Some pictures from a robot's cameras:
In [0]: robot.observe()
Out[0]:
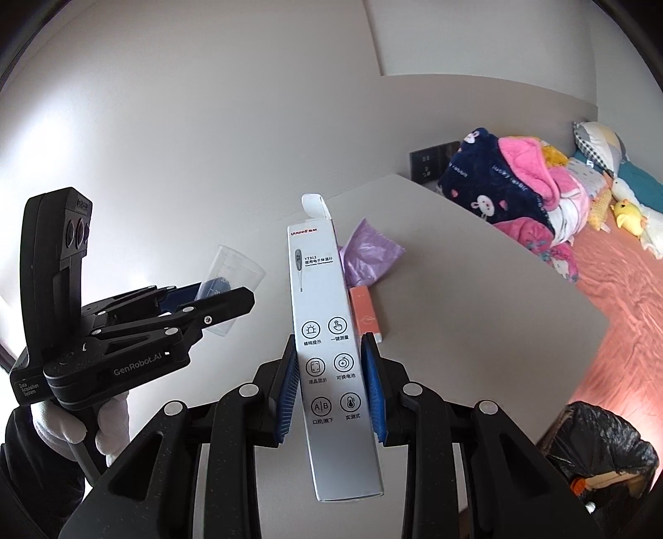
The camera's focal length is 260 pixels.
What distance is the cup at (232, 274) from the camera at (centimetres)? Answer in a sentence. The camera depth at the cup at (232, 274) is 18.3 cm.
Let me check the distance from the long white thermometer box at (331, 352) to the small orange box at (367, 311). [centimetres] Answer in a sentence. The actual distance between the long white thermometer box at (331, 352) and the small orange box at (367, 311) is close to 16.0 cm.
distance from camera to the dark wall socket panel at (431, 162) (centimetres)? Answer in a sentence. The dark wall socket panel at (431, 162) has a depth from the camera of 52.1 cm.
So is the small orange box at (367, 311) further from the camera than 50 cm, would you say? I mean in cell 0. No
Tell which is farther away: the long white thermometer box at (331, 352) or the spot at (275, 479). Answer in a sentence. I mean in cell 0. Between the long white thermometer box at (331, 352) and the spot at (275, 479), the greater distance from the camera belongs to the spot at (275, 479).
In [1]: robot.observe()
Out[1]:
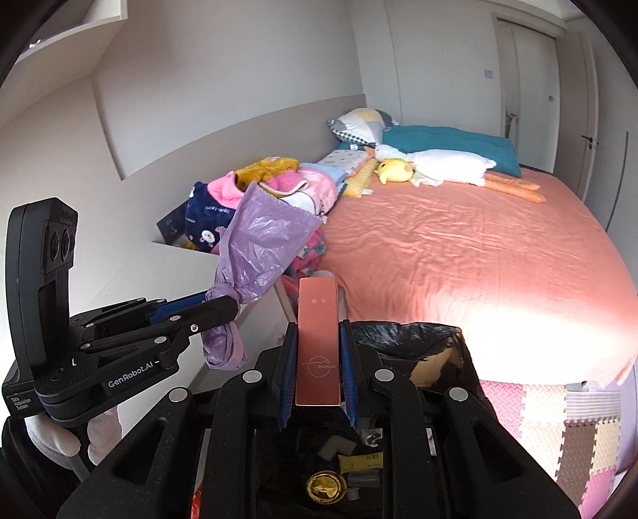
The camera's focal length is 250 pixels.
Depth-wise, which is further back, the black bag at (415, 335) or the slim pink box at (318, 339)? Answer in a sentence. For the black bag at (415, 335) versus the slim pink box at (318, 339), the deeper object is the black bag.
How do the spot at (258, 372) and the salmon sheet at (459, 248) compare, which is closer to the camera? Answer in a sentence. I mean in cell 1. Comparing how far the spot at (258, 372) and the salmon sheet at (459, 248) are from the camera, the nearer is the spot at (258, 372).
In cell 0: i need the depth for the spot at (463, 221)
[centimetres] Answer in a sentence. The distance from the camera to the spot at (463, 221) is 35.2 cm.
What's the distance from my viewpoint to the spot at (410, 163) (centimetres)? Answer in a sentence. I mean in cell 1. From the lens, the spot at (410, 163) is about 125.0 cm away.
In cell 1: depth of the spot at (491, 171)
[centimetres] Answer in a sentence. The camera depth at the spot at (491, 171) is 117.9 cm.
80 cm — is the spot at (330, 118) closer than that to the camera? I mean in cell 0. Yes
